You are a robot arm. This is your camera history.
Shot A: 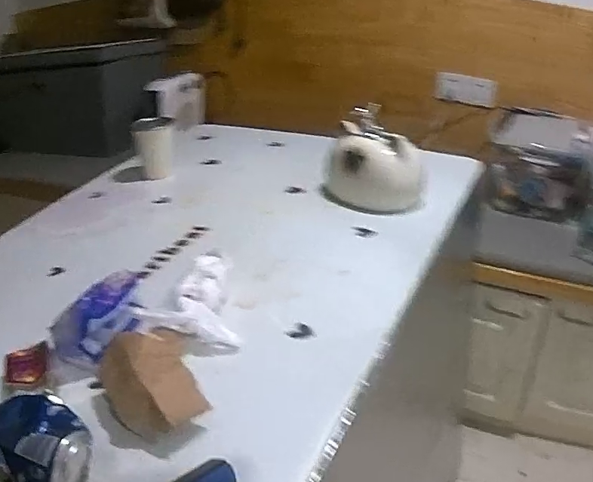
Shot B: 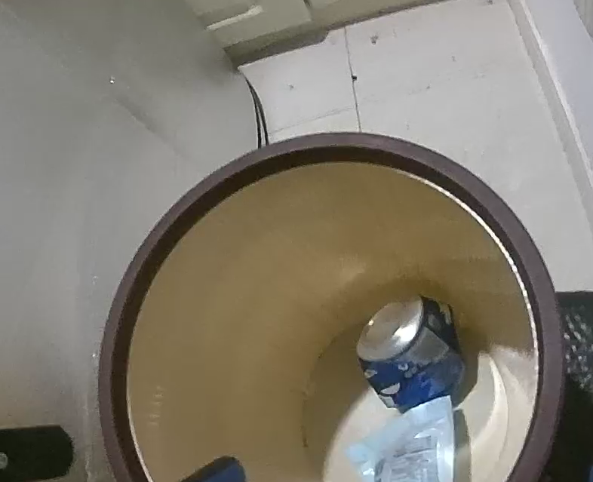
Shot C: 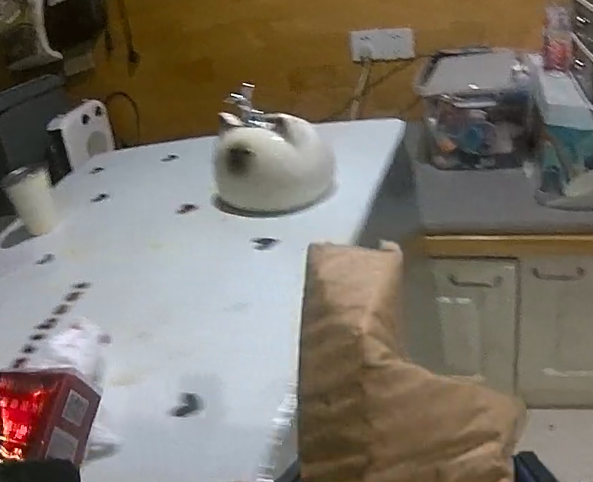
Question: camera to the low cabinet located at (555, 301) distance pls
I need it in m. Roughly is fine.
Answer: 1.1

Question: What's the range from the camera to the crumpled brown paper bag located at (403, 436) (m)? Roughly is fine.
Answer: 0.1

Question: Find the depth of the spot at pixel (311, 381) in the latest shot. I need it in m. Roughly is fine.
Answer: 0.1

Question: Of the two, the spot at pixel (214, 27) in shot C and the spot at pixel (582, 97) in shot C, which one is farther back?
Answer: spot at pixel (214, 27) in shot C

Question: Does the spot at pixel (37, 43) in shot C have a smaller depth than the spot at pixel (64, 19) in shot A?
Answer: yes

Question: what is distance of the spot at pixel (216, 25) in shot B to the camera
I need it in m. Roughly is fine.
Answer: 1.0

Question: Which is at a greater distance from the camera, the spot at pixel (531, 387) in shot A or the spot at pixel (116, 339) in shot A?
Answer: spot at pixel (531, 387) in shot A

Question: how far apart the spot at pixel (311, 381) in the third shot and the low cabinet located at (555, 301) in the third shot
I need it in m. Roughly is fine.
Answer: 1.1

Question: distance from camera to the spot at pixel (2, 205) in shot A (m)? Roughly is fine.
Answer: 2.0

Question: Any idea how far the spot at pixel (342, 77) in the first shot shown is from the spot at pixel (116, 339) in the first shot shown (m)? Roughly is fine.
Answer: 1.5

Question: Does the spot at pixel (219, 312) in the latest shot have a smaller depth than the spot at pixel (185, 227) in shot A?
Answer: yes

